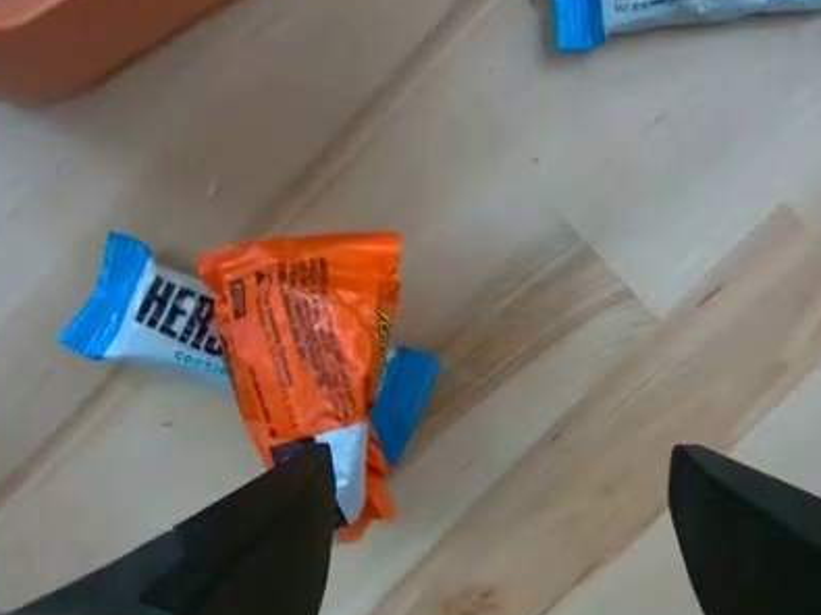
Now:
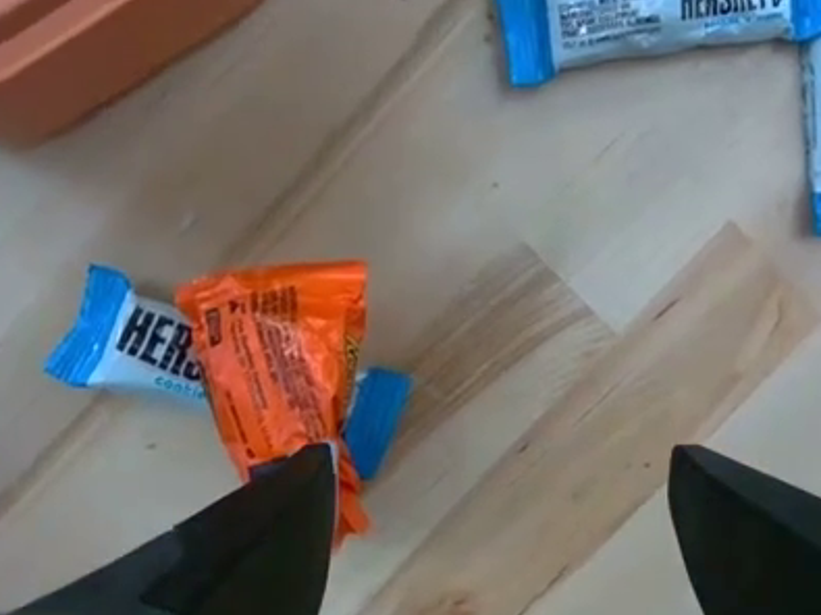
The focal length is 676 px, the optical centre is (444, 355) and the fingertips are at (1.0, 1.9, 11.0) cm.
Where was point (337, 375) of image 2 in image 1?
[369, 351]
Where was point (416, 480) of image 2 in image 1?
[444, 466]
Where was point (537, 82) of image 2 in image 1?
[585, 47]
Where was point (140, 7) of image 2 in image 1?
out of view
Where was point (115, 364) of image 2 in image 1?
[133, 337]
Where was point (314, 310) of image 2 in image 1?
[346, 283]
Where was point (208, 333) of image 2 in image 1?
[232, 305]
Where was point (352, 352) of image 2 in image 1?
[384, 327]
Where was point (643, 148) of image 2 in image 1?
[694, 122]
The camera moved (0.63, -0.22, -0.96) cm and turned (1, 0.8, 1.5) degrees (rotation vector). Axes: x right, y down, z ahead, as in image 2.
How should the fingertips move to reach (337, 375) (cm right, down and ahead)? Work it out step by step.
Match in image 1: (369, 351)
Lens distortion: small
Without the rotation = (369, 351) rotated by (-1, -0.8, -1.5) degrees = (359, 365)
Parallax in x = 359 - 337 = 22 px
Pixels from centre = 359 - 444 = -85 px
Depth = (focal length * move right - pixels from centre * move ahead) / parallax = (676 * 0.63 - (-85) * (-0.96)) / 22 = (425.88 - 81.6) / 22 = 344.28 / 22 = 15.6 cm
Right of the camera = (x - centre x) * depth / focal length = (337 - 444) * 15.6 / 676 = -2.5 cm
Down from the camera = (y - centre y) * depth / focal length = (375 - 355) * 15.6 / 676 = 0.5 cm
Offset = (right, down, depth) - fingertips = (-2.5, 0.5, 15.6) - (1.0, 1.9, 11.0) = (-3.5, -1.4, 4.6) cm
Between the fingers? no
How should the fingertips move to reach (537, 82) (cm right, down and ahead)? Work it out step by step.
Match in image 1: (585, 47)
Lens distortion: small
Without the rotation = (585, 47) rotated by (-1, -0.8, -1.5) degrees = (566, 59)
Parallax in x = 566 - 537 = 29 px
Pixels from centre = 566 - 444 = 122 px
Depth = (focal length * move right - pixels from centre * move ahead) / parallax = (676 * 0.63 - 122 * (-0.96)) / 29 = (425.88 - (-117.12)) / 29 = 543 / 29 = 18.7 cm
Right of the camera = (x - centre x) * depth / focal length = (537 - 444) * 18.7 / 676 = 2.6 cm
Down from the camera = (y - centre y) * depth / focal length = (82 - 355) * 18.7 / 676 = -7.6 cm
Offset = (right, down, depth) - fingertips = (2.6, -7.6, 18.7) - (1.0, 1.9, 11.0) = (1.6, -9.5, 7.7) cm
Between the fingers? no
